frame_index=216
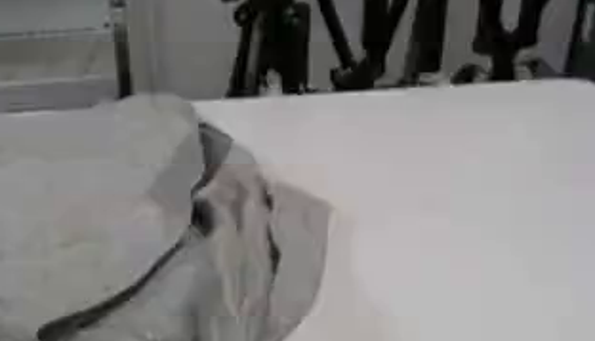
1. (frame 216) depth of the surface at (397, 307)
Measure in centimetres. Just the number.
29.2
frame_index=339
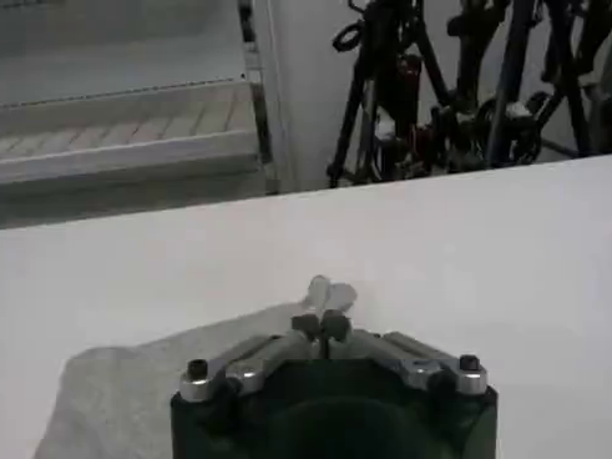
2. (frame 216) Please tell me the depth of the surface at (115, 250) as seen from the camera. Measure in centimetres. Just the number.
31.1
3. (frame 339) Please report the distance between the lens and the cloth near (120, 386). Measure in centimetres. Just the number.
20.2
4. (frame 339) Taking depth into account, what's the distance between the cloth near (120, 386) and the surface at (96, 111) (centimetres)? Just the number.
85.5
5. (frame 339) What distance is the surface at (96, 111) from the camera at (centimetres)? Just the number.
90.1
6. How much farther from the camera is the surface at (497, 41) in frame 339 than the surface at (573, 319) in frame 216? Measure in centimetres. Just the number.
51.6
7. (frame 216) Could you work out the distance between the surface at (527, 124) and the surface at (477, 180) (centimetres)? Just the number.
12.8
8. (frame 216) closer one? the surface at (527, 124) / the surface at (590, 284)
surface at (590, 284)
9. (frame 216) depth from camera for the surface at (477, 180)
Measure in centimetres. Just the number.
42.9
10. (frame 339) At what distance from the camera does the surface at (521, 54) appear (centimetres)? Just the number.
80.2
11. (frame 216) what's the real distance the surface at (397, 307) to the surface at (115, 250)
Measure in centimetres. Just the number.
14.1
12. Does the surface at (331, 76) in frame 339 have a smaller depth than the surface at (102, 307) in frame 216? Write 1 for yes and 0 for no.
0
